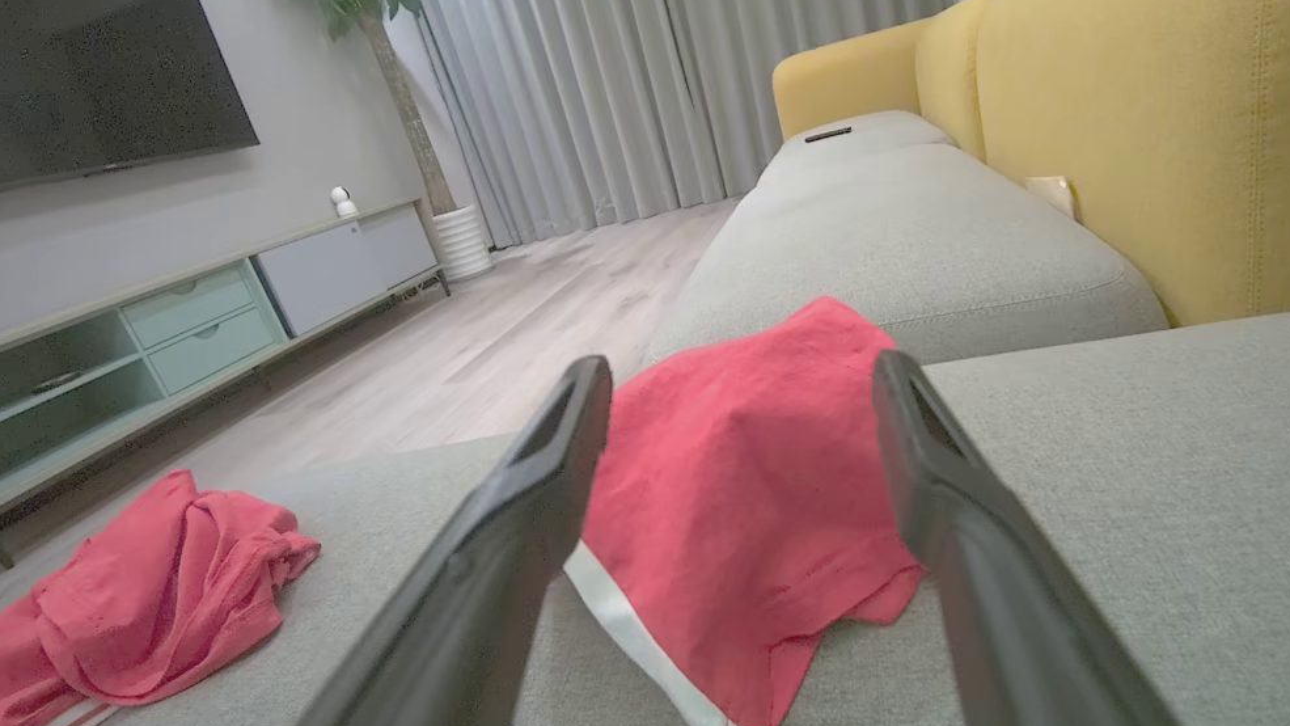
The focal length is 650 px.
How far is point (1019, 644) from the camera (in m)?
0.062
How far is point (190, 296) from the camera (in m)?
1.981
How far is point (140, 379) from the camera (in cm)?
183.9
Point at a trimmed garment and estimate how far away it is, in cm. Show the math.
Pixel: (732, 493)
Edge pixels: (648, 369), (865, 620)
Size in pixels = √((865 - 648)² + (620 - 369)²) = 332 px
True size ≈ 13.0 cm
Depth = focal length × true size / size in pixels = 650 × 13.0 / 332 = 25.5 cm
